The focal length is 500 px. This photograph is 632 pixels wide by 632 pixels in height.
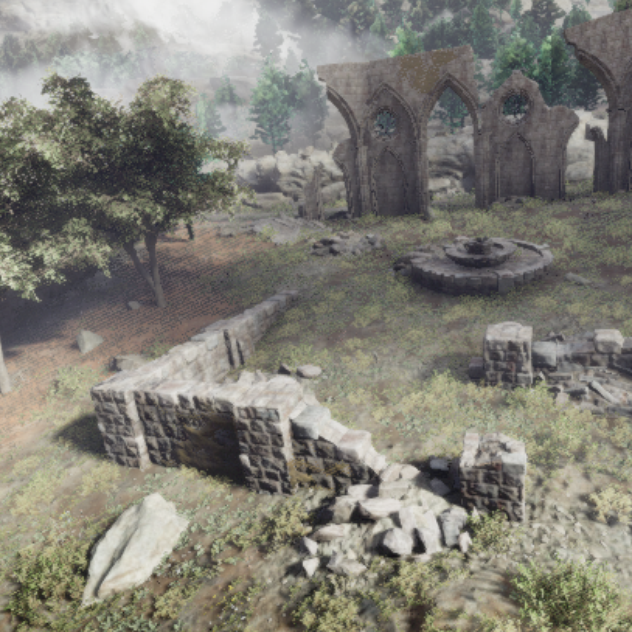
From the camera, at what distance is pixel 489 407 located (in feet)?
45.2

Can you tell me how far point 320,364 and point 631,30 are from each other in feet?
87.7

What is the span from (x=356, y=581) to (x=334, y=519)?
1.58m

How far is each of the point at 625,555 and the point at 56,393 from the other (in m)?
17.8

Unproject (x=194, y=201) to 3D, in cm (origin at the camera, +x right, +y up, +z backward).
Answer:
(-527, 506, -2243)

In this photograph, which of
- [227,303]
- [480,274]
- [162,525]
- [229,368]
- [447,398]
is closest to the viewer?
[162,525]

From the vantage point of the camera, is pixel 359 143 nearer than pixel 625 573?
No

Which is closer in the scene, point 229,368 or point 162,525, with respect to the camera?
point 162,525

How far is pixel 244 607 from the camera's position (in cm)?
978

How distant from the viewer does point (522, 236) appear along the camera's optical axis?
25365 mm

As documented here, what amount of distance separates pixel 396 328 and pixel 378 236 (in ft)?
34.9

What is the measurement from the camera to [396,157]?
3298 cm

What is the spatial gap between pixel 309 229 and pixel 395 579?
26.2 m

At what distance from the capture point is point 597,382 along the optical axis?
1289cm

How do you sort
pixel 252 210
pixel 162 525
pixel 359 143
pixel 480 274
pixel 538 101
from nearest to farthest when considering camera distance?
pixel 162 525 < pixel 480 274 < pixel 538 101 < pixel 359 143 < pixel 252 210

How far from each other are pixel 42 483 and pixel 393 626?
10.7 m

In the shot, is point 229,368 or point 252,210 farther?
point 252,210

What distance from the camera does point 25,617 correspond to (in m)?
10.7

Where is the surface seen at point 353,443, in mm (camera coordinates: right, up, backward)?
(905, -3000, -11618)

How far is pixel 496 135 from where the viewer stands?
30.8 meters

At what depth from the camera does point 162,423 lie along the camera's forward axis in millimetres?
13789

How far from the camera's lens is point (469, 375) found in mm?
15079

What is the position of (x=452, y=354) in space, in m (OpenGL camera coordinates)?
(4.62, -1.30, -16.37)
